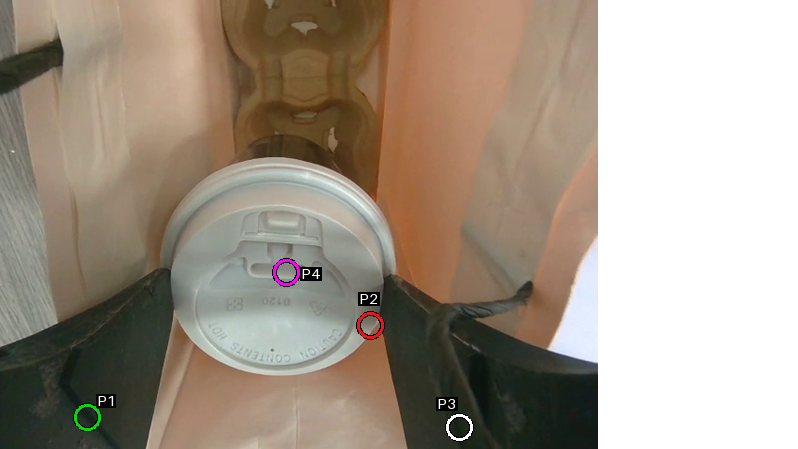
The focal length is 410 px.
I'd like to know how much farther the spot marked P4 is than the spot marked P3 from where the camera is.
~0.056 metres
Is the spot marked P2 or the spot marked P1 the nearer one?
The spot marked P1
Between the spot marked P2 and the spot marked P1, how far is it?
~0.095 metres
